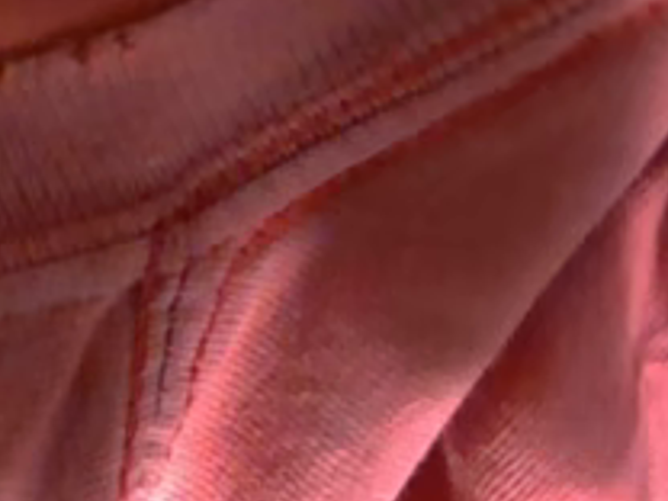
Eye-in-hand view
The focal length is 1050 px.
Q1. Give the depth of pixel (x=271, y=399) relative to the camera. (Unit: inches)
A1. 3.6 inches

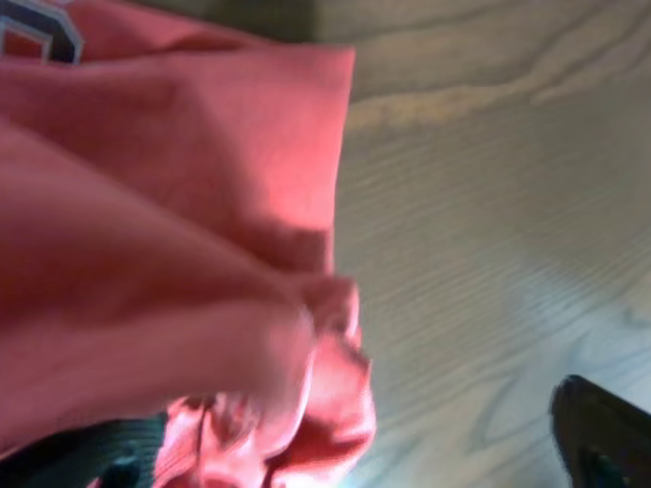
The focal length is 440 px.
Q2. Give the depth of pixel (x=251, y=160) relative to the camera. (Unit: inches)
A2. 6.4 inches

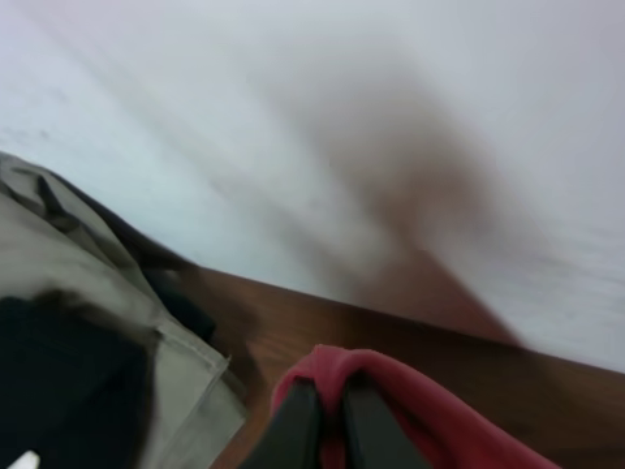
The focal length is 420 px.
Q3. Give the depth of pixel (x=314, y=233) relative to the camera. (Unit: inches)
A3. 12.1 inches

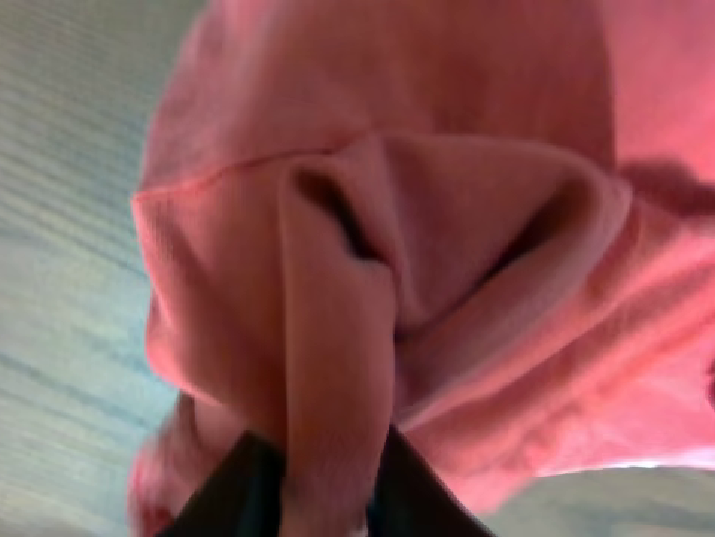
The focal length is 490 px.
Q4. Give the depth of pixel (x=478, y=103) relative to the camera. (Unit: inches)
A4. 6.0 inches

